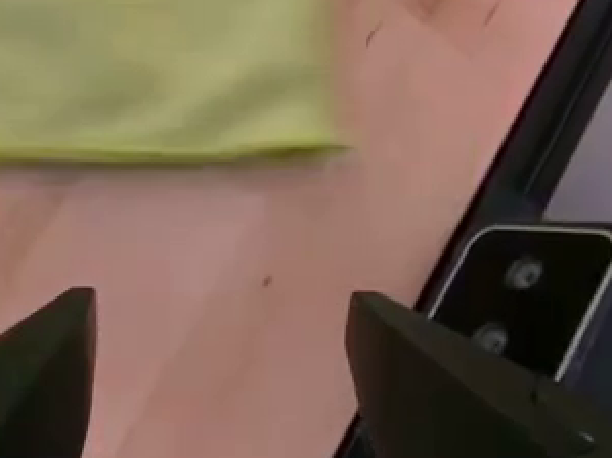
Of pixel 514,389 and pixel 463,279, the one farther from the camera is pixel 463,279.
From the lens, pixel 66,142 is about 14.5 cm away.
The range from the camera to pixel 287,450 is 16.3 cm.
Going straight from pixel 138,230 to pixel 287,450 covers 6.4 cm.
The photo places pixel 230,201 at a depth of 16.1 cm.
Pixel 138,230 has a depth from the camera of 15.1 cm.
